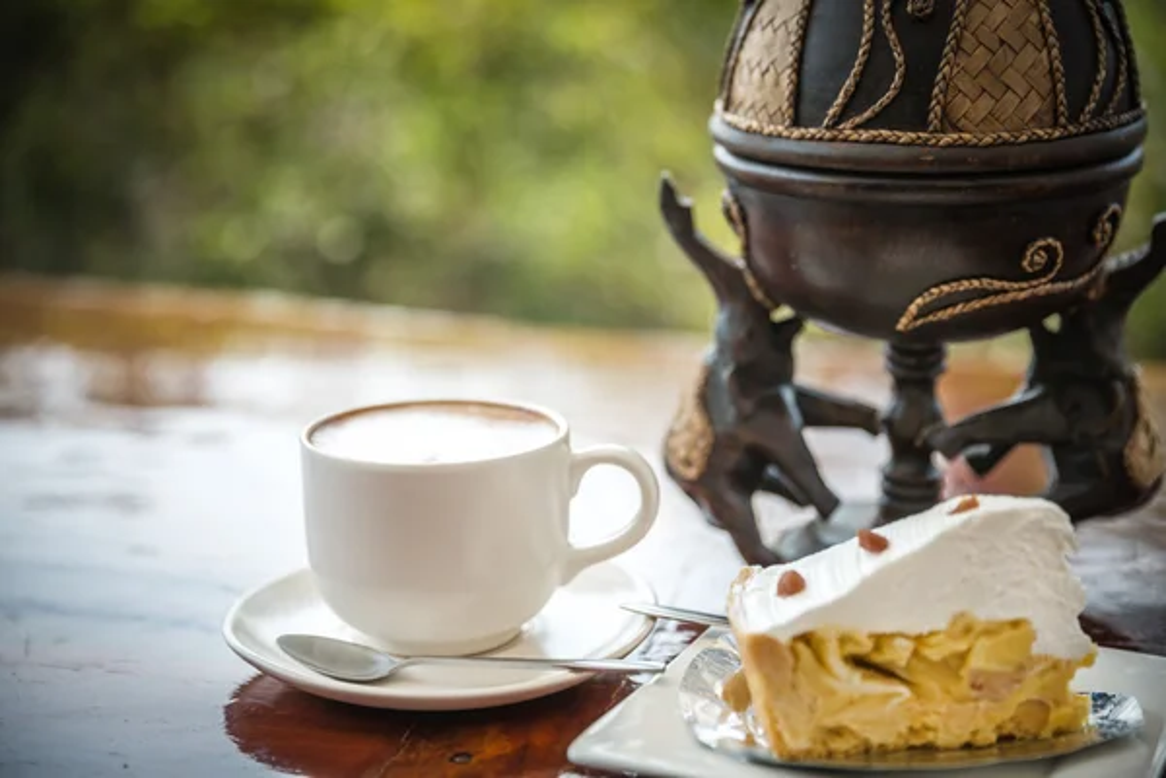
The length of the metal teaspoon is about 12.5 centimetres.
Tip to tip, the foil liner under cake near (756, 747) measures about 13.9 centimetres.
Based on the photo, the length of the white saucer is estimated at 14.0 centimetres.
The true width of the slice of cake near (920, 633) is 6.9 centimetres.
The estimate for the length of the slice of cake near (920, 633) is 10.8 centimetres.
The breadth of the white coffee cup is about 8.3 centimetres.
